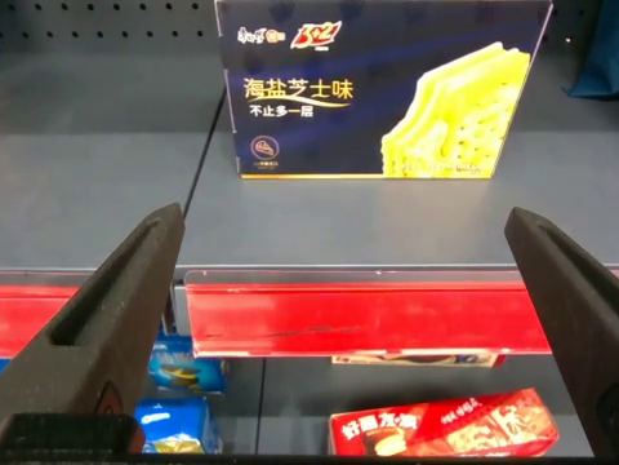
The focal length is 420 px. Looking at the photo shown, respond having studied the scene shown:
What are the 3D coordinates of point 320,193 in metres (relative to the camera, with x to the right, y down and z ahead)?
(0.007, -0.025, 0.273)

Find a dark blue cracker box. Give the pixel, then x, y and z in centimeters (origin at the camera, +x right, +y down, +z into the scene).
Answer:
(378, 89), at (4.0, -8.2, 24.4)

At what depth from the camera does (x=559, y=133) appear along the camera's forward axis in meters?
0.323

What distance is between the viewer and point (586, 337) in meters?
0.087

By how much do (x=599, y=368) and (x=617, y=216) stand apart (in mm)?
219

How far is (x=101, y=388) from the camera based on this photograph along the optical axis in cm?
7.5

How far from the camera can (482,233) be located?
9.62 inches

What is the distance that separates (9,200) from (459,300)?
273mm

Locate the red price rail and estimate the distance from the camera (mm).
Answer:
(423,317), 227 mm

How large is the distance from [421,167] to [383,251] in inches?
3.03

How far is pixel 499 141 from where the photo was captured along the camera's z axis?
26.3 cm

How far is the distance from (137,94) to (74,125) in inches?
2.39

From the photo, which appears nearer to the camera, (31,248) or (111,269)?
(111,269)

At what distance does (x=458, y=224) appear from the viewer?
0.821 ft

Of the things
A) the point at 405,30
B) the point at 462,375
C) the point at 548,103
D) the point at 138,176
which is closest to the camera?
the point at 405,30

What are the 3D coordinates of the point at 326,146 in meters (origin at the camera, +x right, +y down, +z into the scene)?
(0.011, -0.054, 0.269)

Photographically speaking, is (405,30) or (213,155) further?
(213,155)

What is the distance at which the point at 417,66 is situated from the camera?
0.768ft

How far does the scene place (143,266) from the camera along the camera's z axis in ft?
0.320
